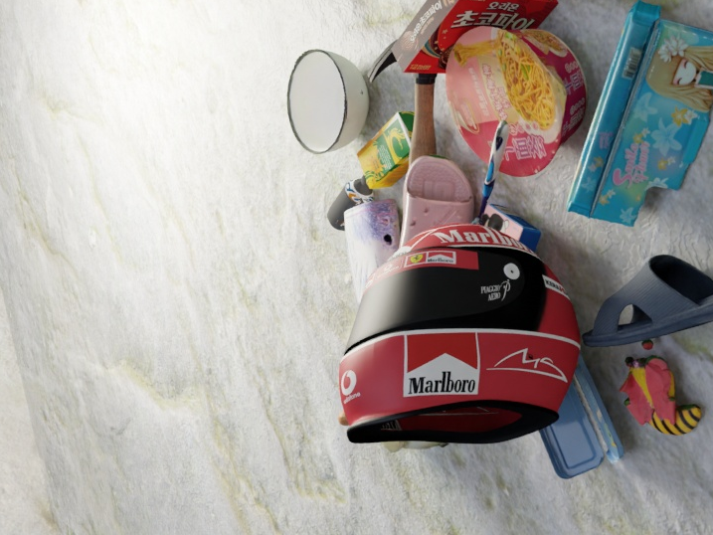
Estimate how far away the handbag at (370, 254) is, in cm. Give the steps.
Opposite edges: (349, 208), (360, 301)
True size ~ 13.1 cm
Size in the image = sqrt((360 - 349)**2 + (301 - 208)**2) = 94 px
Focal length ~ 910 px
Depth = focal length * true size / size in the image = 910 * 13.1 / 94 = 126.8 cm
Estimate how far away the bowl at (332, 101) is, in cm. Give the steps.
Opposite edges: (322, 49), (322, 154)
True size ~ 15.4 cm
Size in the image = 154 - 49 = 105 px
Depth = focal length * true size / size in the image = 910 * 15.4 / 105 = 133.5 cm
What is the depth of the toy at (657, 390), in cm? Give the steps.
Opposite edges: (625, 358), (685, 434)
True size ~ 10.5 cm
Size in the image = sqrt((685 - 625)**2 + (434 - 358)**2) = 97 px
Depth = focal length * true size / size in the image = 910 * 10.5 / 97 = 98.5 cm
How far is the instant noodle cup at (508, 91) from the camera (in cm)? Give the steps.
Opposite edges: (515, 30), (515, 176)
True size ~ 16.9 cm
Size in the image = 176 - 30 = 146 px
Depth = focal length * true size / size in the image = 910 * 16.9 / 146 = 105.3 cm
